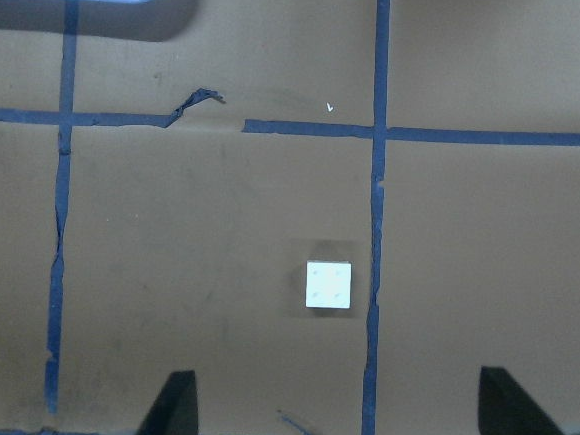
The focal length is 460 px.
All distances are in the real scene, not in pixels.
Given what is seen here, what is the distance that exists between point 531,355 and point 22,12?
473 mm

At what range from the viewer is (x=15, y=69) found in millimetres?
356

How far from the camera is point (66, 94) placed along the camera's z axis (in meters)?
0.357

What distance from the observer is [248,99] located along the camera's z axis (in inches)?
14.05

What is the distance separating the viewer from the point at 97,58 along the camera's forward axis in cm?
35.6

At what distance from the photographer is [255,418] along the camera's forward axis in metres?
0.354

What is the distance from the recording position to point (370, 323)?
35.5 centimetres

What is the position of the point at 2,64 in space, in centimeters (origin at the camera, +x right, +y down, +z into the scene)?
(-21.9, -11.7, 35.6)

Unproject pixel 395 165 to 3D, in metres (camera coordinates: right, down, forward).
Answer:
(0.082, -0.040, 0.356)

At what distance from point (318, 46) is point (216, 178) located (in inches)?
5.11

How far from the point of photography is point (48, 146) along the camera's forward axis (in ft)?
1.170

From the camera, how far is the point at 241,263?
356mm

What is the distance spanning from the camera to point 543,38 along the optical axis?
0.357 metres

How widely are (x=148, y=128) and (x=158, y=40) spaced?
0.068 meters

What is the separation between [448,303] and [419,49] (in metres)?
0.200

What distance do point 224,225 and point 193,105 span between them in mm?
95

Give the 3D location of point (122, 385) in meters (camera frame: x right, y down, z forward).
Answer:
(-0.126, 0.127, 0.355)

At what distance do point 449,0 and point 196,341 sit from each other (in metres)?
0.330
